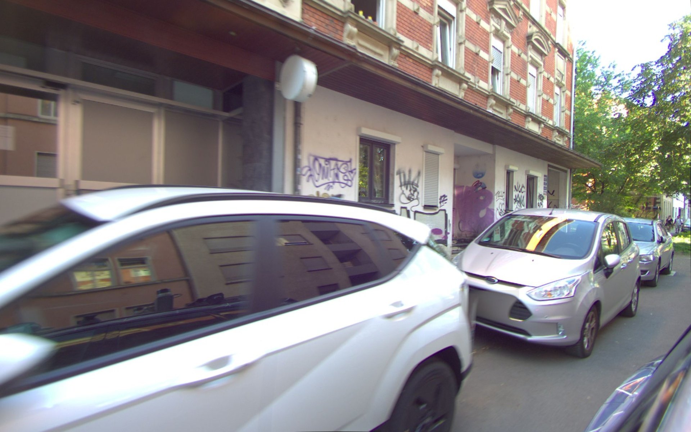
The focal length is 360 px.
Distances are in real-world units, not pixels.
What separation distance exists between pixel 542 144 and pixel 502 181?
166cm

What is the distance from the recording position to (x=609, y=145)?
1971 cm

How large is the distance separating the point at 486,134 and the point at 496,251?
20.7ft

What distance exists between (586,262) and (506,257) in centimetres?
82

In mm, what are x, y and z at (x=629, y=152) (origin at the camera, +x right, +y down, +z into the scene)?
(15562, -3063, 19256)

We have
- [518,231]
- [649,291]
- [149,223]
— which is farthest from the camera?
[649,291]

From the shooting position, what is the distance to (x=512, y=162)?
38.2 feet

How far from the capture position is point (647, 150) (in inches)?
744

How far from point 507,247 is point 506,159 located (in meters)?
7.82

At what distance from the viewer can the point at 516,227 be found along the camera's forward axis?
5943 millimetres

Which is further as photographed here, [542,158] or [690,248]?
[690,248]

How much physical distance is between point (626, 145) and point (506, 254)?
20.4 metres

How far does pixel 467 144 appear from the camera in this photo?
9967 mm

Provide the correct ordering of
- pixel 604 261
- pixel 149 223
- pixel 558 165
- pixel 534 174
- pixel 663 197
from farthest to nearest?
pixel 663 197
pixel 558 165
pixel 534 174
pixel 604 261
pixel 149 223

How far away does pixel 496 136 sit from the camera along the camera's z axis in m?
10.2

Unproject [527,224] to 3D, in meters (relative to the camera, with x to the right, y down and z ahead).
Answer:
(3.01, 0.19, 5.77)

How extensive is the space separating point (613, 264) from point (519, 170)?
28.3 feet

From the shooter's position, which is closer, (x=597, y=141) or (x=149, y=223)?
(x=149, y=223)

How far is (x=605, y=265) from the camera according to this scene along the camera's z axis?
13.9ft

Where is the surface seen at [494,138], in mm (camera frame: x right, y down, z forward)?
(4458, -2051, 10367)

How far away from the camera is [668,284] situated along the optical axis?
800 centimetres

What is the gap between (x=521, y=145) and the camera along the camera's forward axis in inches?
451

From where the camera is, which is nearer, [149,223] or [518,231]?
[149,223]
